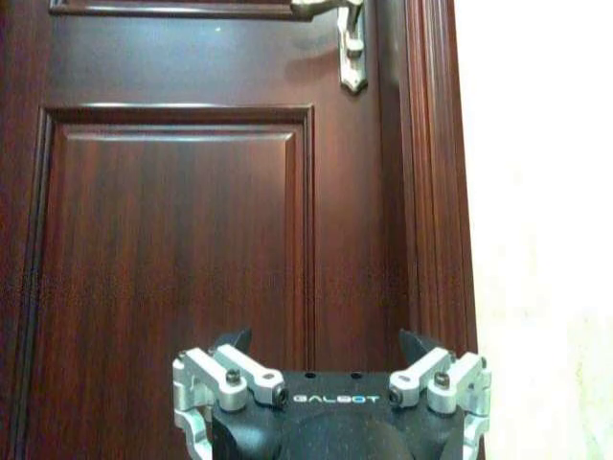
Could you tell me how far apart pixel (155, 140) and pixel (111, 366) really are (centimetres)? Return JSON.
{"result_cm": 26.9}
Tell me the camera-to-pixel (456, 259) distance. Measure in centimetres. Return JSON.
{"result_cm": 39.4}
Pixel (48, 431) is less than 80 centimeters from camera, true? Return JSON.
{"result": true}
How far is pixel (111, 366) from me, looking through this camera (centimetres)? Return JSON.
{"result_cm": 46.2}
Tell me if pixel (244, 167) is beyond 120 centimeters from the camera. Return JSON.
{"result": false}
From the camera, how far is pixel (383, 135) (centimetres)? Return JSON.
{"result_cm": 51.1}
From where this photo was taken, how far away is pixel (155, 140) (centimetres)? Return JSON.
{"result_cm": 50.4}
